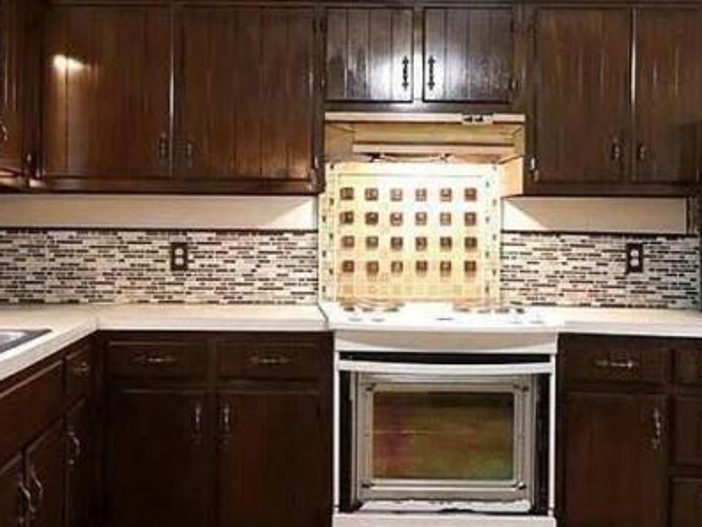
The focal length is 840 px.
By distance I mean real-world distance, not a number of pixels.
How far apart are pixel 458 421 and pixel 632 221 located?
1.28 m

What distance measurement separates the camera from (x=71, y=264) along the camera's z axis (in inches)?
135

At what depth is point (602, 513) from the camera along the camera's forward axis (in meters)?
3.06

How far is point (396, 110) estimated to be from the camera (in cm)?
327

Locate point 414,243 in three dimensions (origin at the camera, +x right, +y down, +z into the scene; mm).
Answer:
(256, -86, 3563)

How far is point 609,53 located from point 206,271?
71.3 inches

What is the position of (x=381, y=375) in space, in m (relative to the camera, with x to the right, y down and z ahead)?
(0.09, 0.38, 2.89)

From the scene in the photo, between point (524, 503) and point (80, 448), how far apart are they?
1.50m

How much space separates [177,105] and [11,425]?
162 centimetres

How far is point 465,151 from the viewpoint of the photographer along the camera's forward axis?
129 inches

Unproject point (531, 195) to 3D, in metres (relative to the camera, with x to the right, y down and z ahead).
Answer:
(0.70, -0.27, 3.41)

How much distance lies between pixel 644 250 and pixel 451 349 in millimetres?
1203

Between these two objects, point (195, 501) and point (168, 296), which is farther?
point (168, 296)

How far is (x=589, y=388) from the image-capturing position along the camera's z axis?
305cm

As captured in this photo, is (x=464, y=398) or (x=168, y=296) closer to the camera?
(x=464, y=398)

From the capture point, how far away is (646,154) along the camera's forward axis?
11.0 ft

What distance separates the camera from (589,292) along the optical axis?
3.65m

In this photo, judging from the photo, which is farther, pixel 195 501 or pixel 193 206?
pixel 193 206

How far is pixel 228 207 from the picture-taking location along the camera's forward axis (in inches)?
138

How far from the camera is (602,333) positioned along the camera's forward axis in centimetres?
303

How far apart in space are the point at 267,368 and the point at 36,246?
47.8 inches
